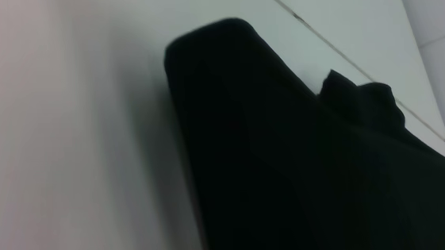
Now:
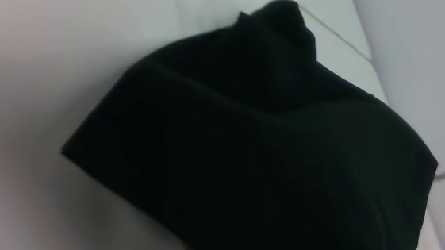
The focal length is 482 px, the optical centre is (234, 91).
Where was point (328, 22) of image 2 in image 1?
[405, 102]
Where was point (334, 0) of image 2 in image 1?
[410, 79]
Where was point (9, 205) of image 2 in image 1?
out of view
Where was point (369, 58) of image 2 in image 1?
out of view
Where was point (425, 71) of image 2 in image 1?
out of view
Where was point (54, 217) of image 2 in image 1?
out of view
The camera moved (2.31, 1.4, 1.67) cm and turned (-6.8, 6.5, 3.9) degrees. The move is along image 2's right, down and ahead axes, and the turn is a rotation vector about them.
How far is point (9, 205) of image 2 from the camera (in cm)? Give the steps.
Same point in image 1: out of view, so can't triangulate
Depth by eye ≈ 15.4 cm
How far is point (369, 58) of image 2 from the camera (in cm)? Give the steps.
Same point in image 1: out of view, so can't triangulate
Depth by eye ≈ 73.9 cm
